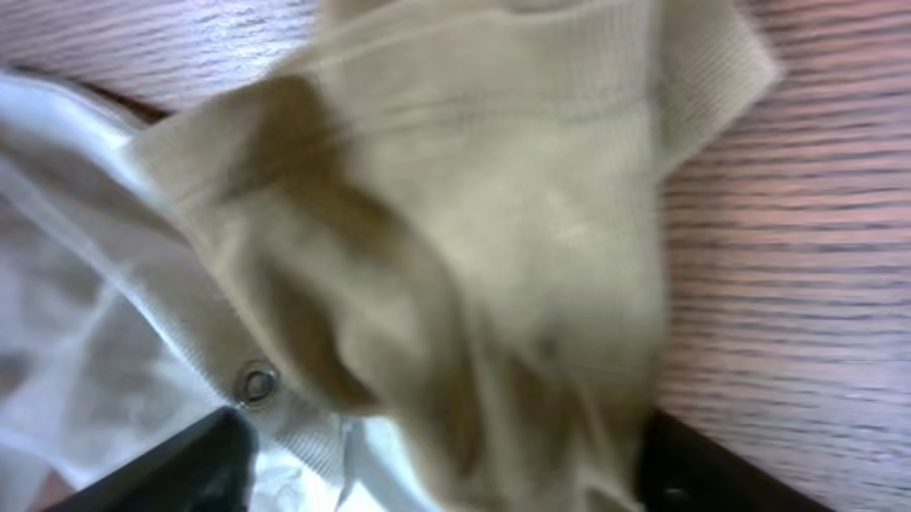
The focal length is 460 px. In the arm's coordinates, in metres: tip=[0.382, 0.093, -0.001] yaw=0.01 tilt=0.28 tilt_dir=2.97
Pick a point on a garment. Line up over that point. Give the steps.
Garment: at (409, 187)
Where the gripper would land: (450, 424)
Offset right in the picture ≈ -0.007 m
Offset up in the picture ≈ 0.049 m
Picture right, in the arm's axes = (cos(yaw), sin(yaw)) = (cos(0.01), sin(0.01)) = (1.000, 0.010)
Picture up, in the arm's axes = (-sin(yaw), cos(yaw)) = (-0.010, 1.000)
Move = offset right × picture right + offset up × picture up = -0.007 × (1.000, 0.010) + 0.049 × (-0.010, 1.000) = (-0.007, 0.049) m
New position = tip + move = (0.382, 0.093) + (-0.007, 0.049) = (0.375, 0.142) m
Length of the move = √((-0.007)² + 0.049²) = 0.049 m
Already lined up (within 0.02 m)? 0.049 ≥ 0.02, so no
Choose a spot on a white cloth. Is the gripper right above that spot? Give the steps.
White cloth: at (128, 347)
Where the gripper would land: (450, 424)
Offset right in the picture ≈ -0.090 m
Offset up in the picture ≈ 0.000 m
Picture right, in the arm's axes = (cos(yaw), sin(yaw)) = (cos(0.01), sin(0.01)) = (1.000, 0.010)
Picture up, in the arm's axes = (-sin(yaw), cos(yaw)) = (-0.010, 1.000)
Move = offset right × picture right + offset up × picture up = -0.090 × (1.000, 0.010) + 0.000 × (-0.010, 1.000) = (-0.090, -0.001) m
New position = tip + move = (0.382, 0.093) + (-0.090, -0.001) = (0.292, 0.092) m
Length of the move = √((-0.090)² + (-0.001)²) = 0.090 m
Lined up (within 0.02 m)? 0.090 ≥ 0.02, so no
